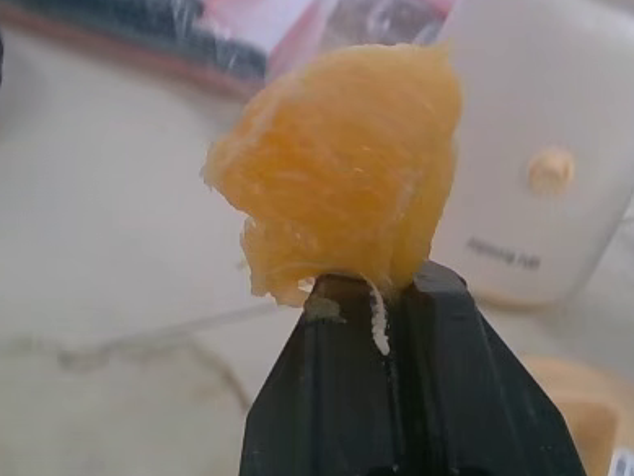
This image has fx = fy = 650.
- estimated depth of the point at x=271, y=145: 8 centimeters
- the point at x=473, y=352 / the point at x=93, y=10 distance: 40 centimeters
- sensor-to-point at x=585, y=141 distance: 28 centimeters
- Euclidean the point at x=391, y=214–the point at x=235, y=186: 2 centimeters
